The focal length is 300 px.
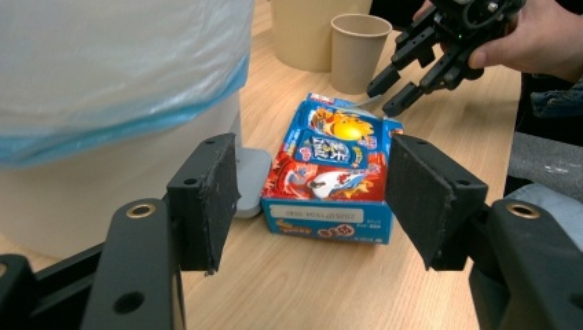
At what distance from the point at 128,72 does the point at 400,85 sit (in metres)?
0.394

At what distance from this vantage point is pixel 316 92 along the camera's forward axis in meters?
0.400

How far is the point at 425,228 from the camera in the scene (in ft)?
0.281

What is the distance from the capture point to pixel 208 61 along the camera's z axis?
12.2 centimetres

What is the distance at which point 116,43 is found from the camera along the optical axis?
0.094 meters

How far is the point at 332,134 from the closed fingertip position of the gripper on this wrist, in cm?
17.7

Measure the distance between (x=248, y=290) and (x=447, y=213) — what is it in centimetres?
16.6

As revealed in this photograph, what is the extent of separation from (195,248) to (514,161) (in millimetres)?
1507

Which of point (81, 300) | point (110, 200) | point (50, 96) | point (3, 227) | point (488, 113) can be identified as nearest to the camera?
point (81, 300)

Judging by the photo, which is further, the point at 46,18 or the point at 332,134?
the point at 332,134

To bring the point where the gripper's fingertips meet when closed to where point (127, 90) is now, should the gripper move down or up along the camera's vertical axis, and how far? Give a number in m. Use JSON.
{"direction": "up", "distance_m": 0.022}

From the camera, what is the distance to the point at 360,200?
0.207 meters

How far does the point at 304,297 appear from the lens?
20.5 cm

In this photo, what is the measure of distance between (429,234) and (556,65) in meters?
0.334

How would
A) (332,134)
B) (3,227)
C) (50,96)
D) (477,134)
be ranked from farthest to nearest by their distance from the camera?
(477,134) → (332,134) → (3,227) → (50,96)

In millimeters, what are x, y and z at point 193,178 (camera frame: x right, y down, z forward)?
(-26, 3, 79)

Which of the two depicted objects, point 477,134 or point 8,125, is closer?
point 8,125

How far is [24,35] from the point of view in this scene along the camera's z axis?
79mm

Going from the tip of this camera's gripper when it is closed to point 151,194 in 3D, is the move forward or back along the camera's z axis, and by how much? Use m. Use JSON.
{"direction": "forward", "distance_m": 0.059}

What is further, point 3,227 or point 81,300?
point 3,227

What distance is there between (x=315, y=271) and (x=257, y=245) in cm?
4.8

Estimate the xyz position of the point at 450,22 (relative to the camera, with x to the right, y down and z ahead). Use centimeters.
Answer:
(15.7, -14.1, 29.3)

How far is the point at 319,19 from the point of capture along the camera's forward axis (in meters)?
0.390

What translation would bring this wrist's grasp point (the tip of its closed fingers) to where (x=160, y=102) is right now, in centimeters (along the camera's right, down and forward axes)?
(-5.6, -2.0, 0.8)

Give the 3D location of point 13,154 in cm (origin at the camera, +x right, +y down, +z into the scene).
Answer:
(-9.3, -0.4, 9.8)

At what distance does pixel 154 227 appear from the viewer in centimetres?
6.7

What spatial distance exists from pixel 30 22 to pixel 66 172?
0.080 metres
